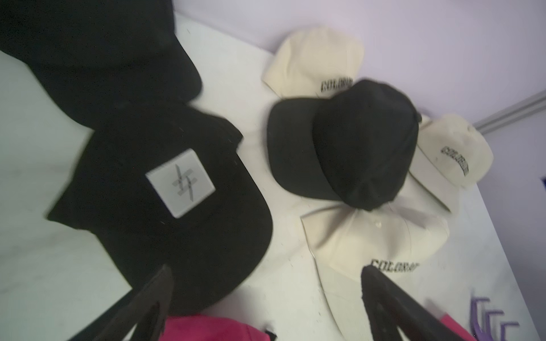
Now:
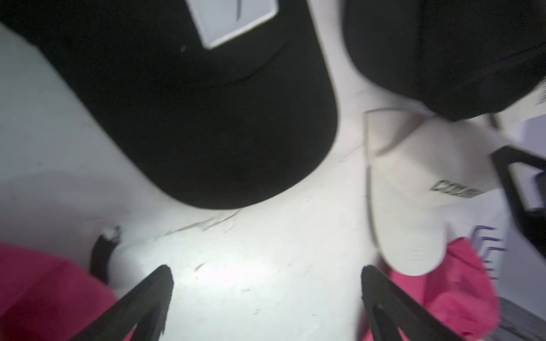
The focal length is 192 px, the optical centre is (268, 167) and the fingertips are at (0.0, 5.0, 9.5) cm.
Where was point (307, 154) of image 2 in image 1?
[247, 263]
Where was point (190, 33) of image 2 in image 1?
[166, 214]
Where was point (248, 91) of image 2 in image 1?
[202, 230]
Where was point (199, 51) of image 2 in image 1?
[172, 220]
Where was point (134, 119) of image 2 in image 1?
[136, 260]
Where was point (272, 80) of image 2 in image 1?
[218, 220]
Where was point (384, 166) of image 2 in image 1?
[325, 256]
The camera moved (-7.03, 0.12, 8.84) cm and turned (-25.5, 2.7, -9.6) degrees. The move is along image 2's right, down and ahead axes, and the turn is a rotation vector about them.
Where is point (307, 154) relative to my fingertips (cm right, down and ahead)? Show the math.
Match in image 1: (247, 263)
Lens distortion: small
With the camera's turn undone = (247, 263) rotated by (25.5, -2.7, 9.6) degrees = (233, 166)
Disparity in x = 233 - 307 = -74 px
Pixels from centre = 233 - 268 = -35 px
Depth = (focal length * move right - pixels from centre * move ahead) / disparity = (192 * (-7.03) - (-35) * 8.84) / (-74) = (-1349.76 - (-309.4)) / (-74) = -1040.36 / (-74) = 14.1 cm
Right of the camera = (x - centre x) * depth / focal length = (307 - 268) * 14.1 / 192 = 2.9 cm
Down from the camera = (y - centre y) * depth / focal length = (154 - 167) * 14.1 / 192 = -1.0 cm
Offset = (right, down, depth) - fingertips = (2.9, -1.0, 14.1) - (0.0, 5.0, 9.5) = (2.9, -6.0, 4.6) cm
Between the fingers? no
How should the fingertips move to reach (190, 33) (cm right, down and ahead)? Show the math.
Match in image 1: (166, 214)
Lens distortion: small, but non-square pixels can throw off triangulation
Estimated depth ~ 9.1 cm
Right of the camera ~ -3.7 cm
Down from the camera ~ -6.0 cm
Offset = (right, down, depth) - fingertips = (-3.7, -6.0, 9.1) - (0.0, 5.0, 9.5) = (-3.7, -11.0, -0.4) cm
Between the fingers? no
